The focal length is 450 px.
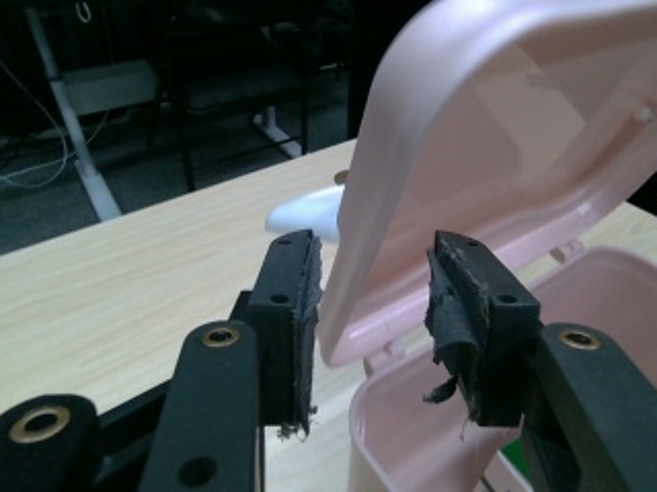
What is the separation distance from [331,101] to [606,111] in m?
2.12

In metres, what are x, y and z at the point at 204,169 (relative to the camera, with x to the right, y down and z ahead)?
(-0.479, -0.298, 1.734)

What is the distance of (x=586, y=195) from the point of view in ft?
0.88

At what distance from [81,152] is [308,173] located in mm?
1290

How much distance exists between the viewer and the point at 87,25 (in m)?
1.60

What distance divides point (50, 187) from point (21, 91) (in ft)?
1.20

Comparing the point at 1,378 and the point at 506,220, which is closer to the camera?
the point at 506,220

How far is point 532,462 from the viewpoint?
2.76 inches

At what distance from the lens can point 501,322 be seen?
74mm

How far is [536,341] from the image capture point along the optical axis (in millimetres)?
74

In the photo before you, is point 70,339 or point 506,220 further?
point 70,339

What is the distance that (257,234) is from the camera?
47.8 cm

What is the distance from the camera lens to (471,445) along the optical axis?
0.31 m

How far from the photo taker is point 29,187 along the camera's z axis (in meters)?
1.59

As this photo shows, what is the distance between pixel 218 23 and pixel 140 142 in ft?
3.00

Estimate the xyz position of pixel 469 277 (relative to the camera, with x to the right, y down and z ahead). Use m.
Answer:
(0.027, 0.006, 0.085)

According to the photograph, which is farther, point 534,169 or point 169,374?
point 169,374

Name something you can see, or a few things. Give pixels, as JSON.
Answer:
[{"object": "lid", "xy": [518, 132]}]
